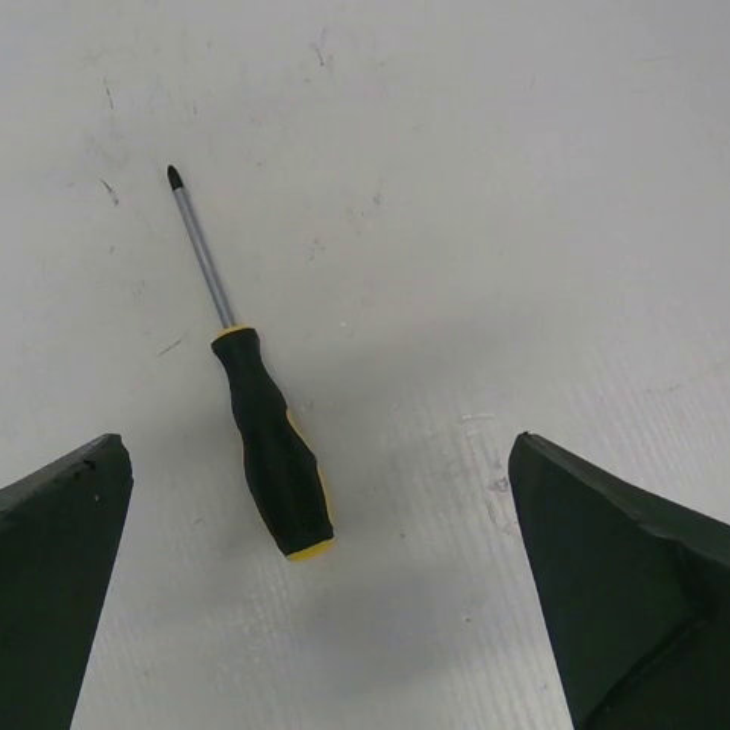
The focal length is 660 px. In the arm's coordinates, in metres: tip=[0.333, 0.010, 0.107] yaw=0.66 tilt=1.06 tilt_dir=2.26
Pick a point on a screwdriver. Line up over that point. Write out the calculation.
Screwdriver: pixel (280, 463)
Going straight down, the gripper lands at: (340, 465)
Offset right in the image: about -0.021 m
Offset up in the image: about 0.001 m
Image right, in the arm's axes = (cos(yaw), sin(yaw)) = (cos(0.66), sin(0.66)) = (0.790, 0.613)
Image up, in the arm's axes = (-sin(yaw), cos(yaw)) = (-0.613, 0.790)
Move = offset right * image right + offset up * image up = -0.021 * (0.790, 0.613) + 0.001 * (-0.613, 0.790) = (-0.017, -0.012) m
New position = tip + move = (0.333, 0.010) + (-0.017, -0.012) = (0.316, -0.002) m
Length of the move = sqrt((-0.017)^2 + (-0.012)^2) = 0.021 m
Already lined up (within 0.02 m)? 0.021 >= 0.02, so no
